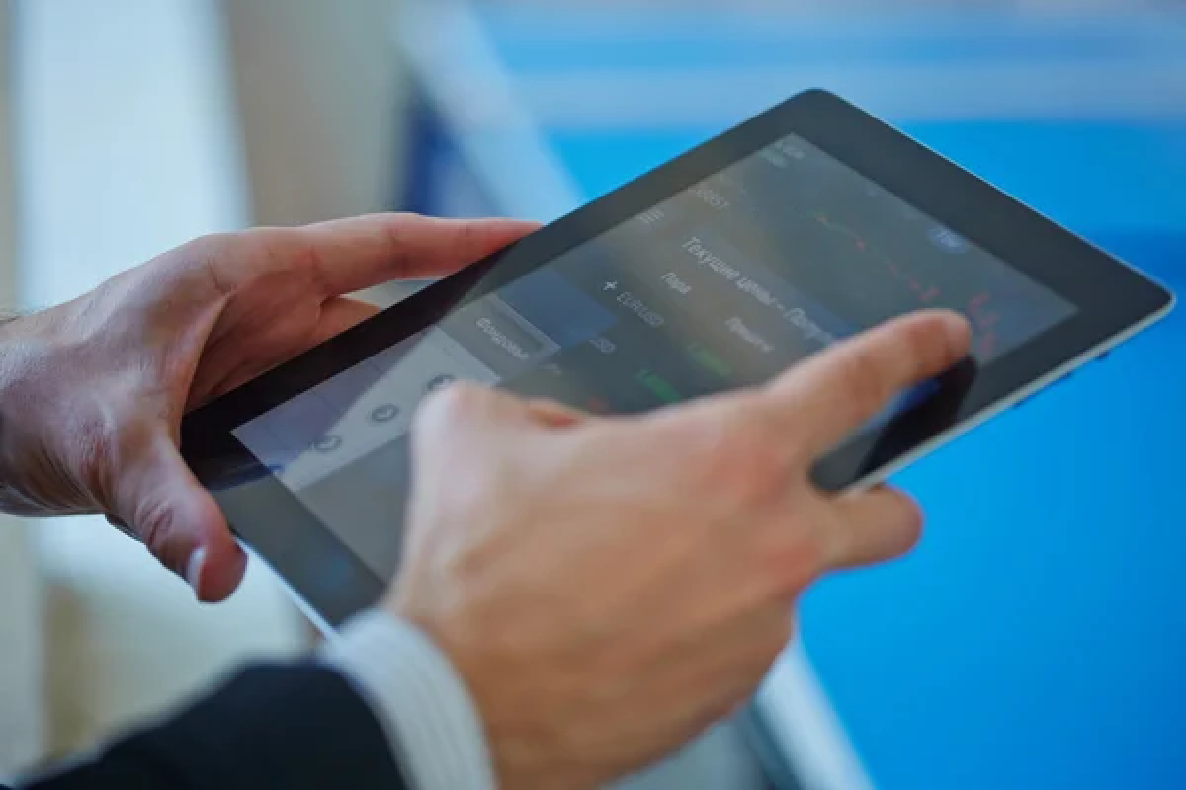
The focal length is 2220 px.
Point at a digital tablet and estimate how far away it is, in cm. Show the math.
Pixel: (673, 328)
Endpoints: (190, 463), (1084, 241)
Size in the image = √((1084 − 190)² + (463 − 241)²) = 921 px
True size ≈ 24.2 cm
Distance from the camera = focal length × true size / size in the image = 2220 × 24.2 / 921 = 58.3 cm
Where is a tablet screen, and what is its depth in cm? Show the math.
Pixel: (655, 326)
Endpoints: (252, 451), (951, 232)
Size in the image = √((951 − 252)² + (451 − 232)²) = 733 px
True size ≈ 19.3 cm
Distance from the camera = focal length × true size / size in the image = 2220 × 19.3 / 733 = 58.5 cm
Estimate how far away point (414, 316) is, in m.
0.604
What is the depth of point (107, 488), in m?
0.598
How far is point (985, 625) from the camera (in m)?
0.756
